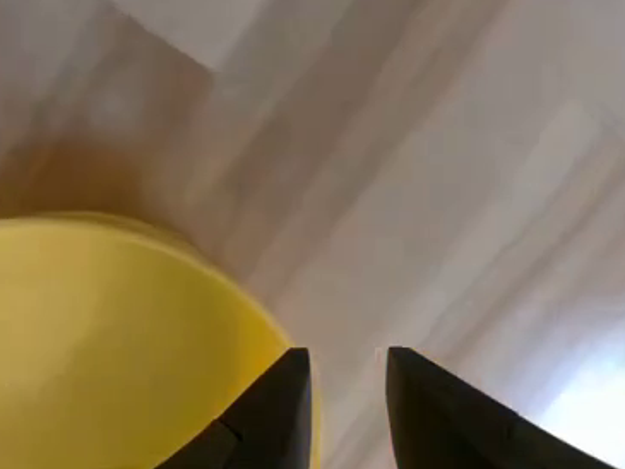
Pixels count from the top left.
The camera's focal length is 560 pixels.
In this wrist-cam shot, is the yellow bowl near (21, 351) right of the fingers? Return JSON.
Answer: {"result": false}
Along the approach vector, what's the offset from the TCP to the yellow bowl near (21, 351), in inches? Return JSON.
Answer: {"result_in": 2.2}
